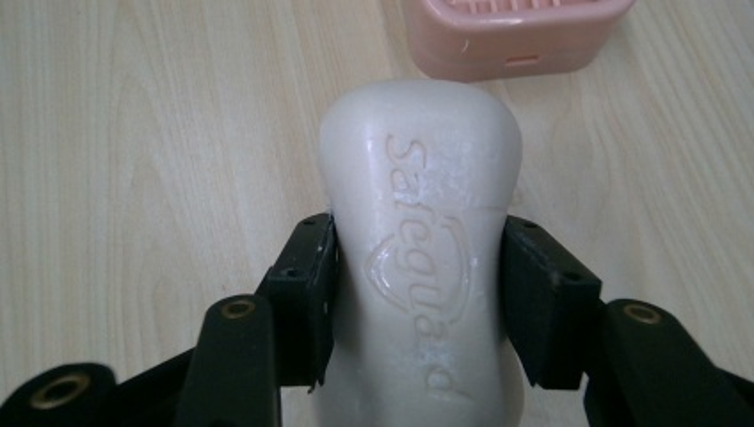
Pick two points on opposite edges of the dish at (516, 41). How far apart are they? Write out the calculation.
Real span ≈ 7.9 cm
Edge pixels: (408, 40), (607, 40)
Span in pixels = 607 - 408 = 199 px
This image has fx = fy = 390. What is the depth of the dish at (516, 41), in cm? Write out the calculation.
Distance = focal length × real span / span in pixels = 390 × 7.9 / 199 = 15.5 cm
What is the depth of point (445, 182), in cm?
7.3
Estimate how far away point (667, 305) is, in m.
0.146
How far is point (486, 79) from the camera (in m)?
0.165
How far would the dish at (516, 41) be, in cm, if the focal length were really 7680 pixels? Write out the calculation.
Distance = focal length × real span / span in pixels = 7680 × 7.9 / 199 = 304.9 cm
